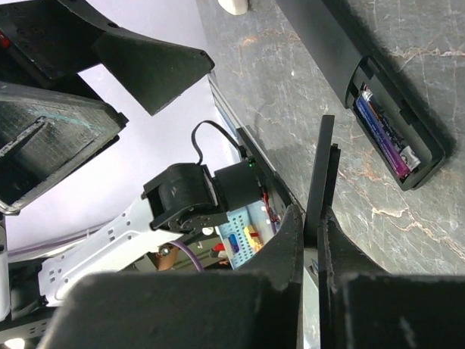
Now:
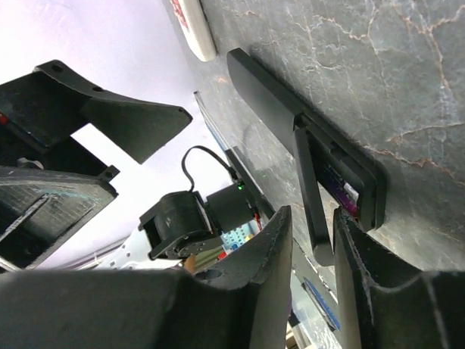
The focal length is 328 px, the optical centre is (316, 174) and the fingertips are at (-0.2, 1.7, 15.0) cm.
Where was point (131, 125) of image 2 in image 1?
[146, 68]
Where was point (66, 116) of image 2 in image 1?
[75, 53]
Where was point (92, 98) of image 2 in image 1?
[106, 33]
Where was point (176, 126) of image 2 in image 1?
[196, 72]
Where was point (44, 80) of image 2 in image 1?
[55, 8]
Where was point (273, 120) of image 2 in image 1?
[331, 60]
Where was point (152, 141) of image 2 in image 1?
[167, 90]
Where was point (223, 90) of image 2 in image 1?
[248, 54]
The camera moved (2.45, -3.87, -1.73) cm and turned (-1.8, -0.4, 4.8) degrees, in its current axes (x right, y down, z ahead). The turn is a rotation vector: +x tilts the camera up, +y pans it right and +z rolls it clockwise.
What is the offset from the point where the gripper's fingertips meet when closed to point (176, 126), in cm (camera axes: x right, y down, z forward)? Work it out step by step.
Match in image 1: (196, 72)
Lens distortion: small
Without the rotation = (196, 72) rotated by (1.8, 0.4, -4.8) degrees = (189, 71)
Parallax in y = 71 − 126 = -55 px
Pixels from centre = 71 − 174 = -103 px
Depth = (focal length × move down − pixels from centre × move ahead) ÷ parallax = (328 × (-3.87) − (-103) × (-1.73)) ÷ (-55) = (-1269.36 − 178.19) ÷ (-55) = -1447.55 ÷ (-55) = 26.3 cm
Right of the camera = (x − centre x) × depth ÷ focal length = (176 − 316) × 26.3 ÷ 328 = -11.2 cm
Down from the camera = (y − centre y) × depth ÷ focal length = (126 − 174) × 26.3 ÷ 328 = -3.8 cm
From the fingertips = (right, down, depth) − fingertips = (-11.2, -3.8, 26.3) − (-0.2, 1.7, 15.0) = (-11.0, -5.5, 11.3) cm
Between the fingers? no
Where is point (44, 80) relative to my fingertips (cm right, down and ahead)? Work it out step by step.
Match in image 1: (55, 8)
Lens distortion: small
Without the rotation = (55, 8) rotated by (1.8, 0.4, -4.8) degrees = (41, 19)
Parallax in y = 19 − 80 = -61 px
Pixels from centre = 19 − 174 = -155 px
Depth = (focal length × move down − pixels from centre × move ahead) ÷ parallax = (328 × (-3.87) − (-155) × (-1.73)) ÷ (-61) = (-1269.36 − 268.15) ÷ (-61) = -1537.51 ÷ (-61) = 25.2 cm
Right of the camera ≈ -21.1 cm
Down from the camera ≈ -7.3 cm
From the fingertips = (right, down, depth) − fingertips = (-21.1, -7.3, 25.2) − (-0.2, 1.7, 15.0) = (-20.9, -9.0, 10.2) cm
Between the fingers? no
